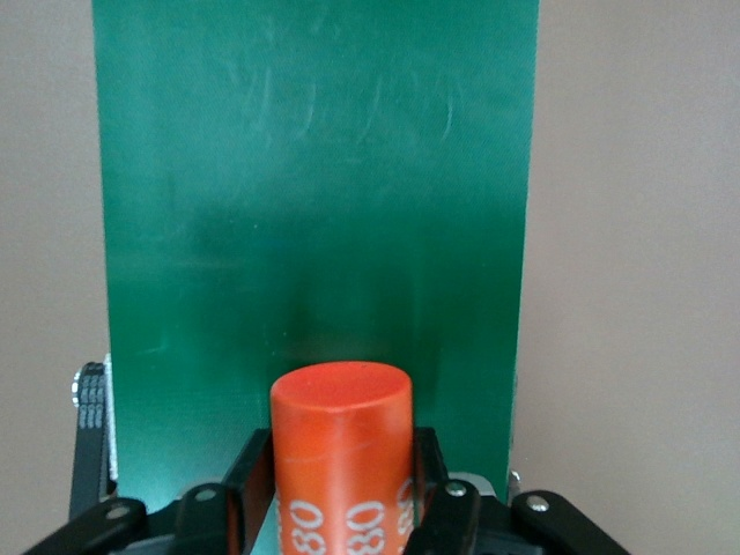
The z-distance from the camera to point (700, 302) is 26.7 cm.
The orange cylinder @ (340, 416) and point (343, 51) are 11.6 cm apart.
The orange cylinder @ (340, 416) is at a depth of 12.4 cm.
The estimated depth of point (382, 52) from the camera is 14.9 cm.
Measured in 3D, the distance from point (382, 52) to point (274, 283) is 8.6 cm.
The distance from the camera to point (274, 283) is 15.5 cm.
